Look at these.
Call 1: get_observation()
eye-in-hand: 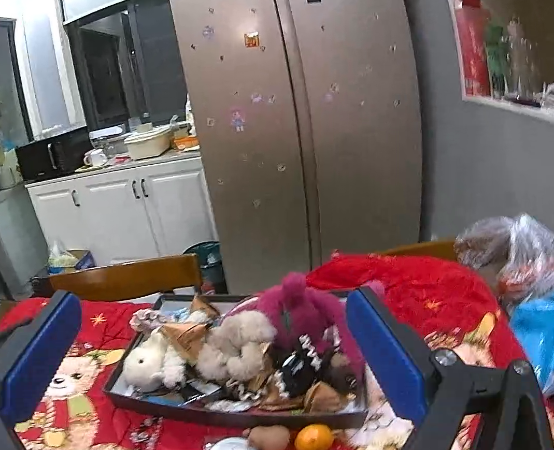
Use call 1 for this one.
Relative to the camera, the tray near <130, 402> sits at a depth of 12.4 in.
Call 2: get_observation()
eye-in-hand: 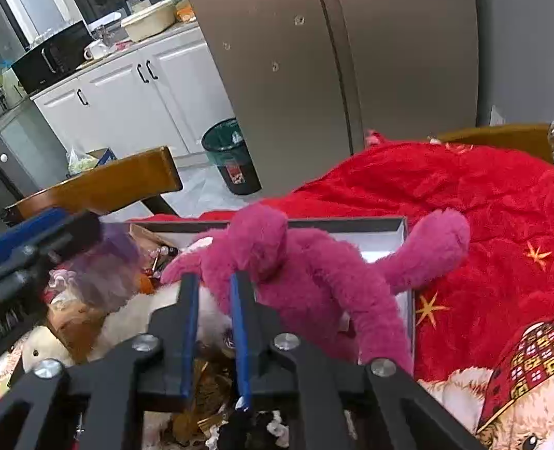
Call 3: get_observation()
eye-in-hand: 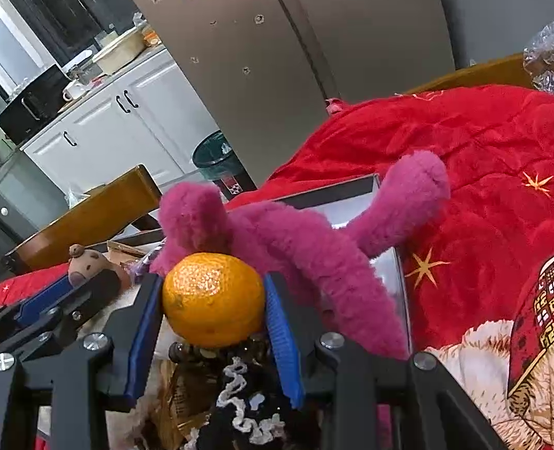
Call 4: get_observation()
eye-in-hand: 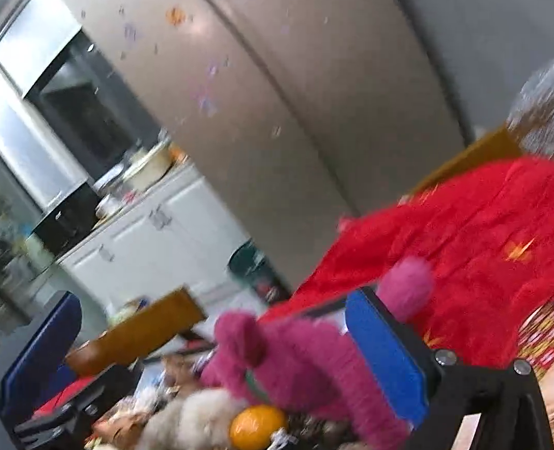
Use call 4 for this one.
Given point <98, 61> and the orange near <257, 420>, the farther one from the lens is point <98, 61>.
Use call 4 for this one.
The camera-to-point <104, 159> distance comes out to 75.5 in.
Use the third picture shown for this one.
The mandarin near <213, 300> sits 4.1 in from the camera.
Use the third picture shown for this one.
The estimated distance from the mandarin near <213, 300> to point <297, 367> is 1.6 in.
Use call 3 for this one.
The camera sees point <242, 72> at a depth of 36.5 in.
